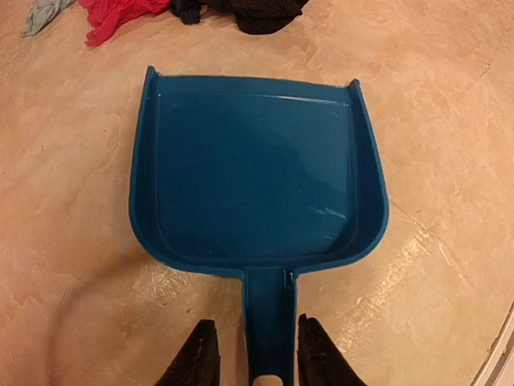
Prompt: The dustpan located at <258, 182>: does the gripper go up or down in its camera picture to point straight at it?
Response: up

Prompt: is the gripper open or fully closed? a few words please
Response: open, around the handle

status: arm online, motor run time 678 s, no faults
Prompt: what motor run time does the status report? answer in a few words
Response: 678 s

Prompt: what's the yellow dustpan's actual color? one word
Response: blue

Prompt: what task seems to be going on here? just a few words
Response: picking up or moving a dustpan

Prompt: How far in front of the tool tip does the dustpan located at <258, 182> sit along the gripper's axis, ignoring sideways offset (cm)?
Response: 7.4 centimetres

